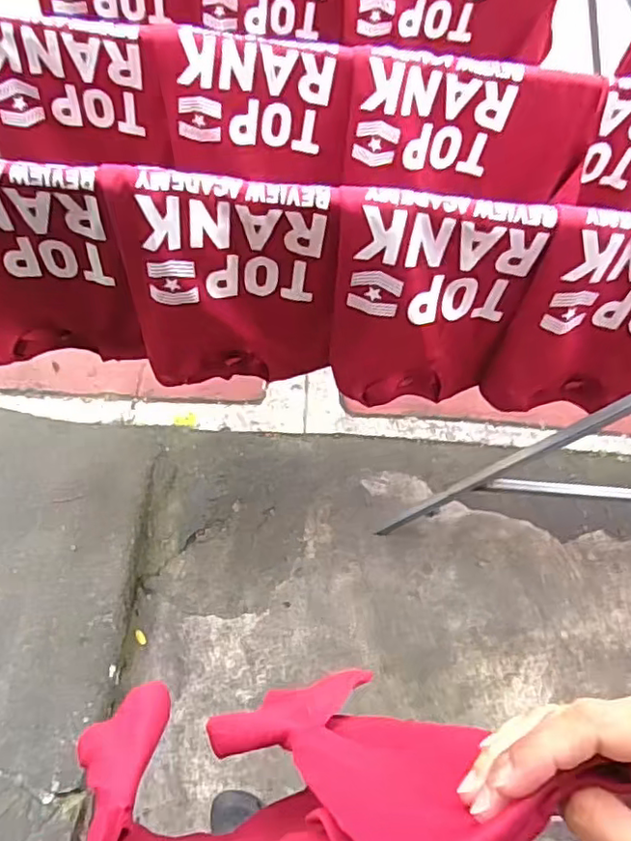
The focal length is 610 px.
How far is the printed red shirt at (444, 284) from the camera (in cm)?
83.9
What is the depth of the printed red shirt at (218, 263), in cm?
83.6
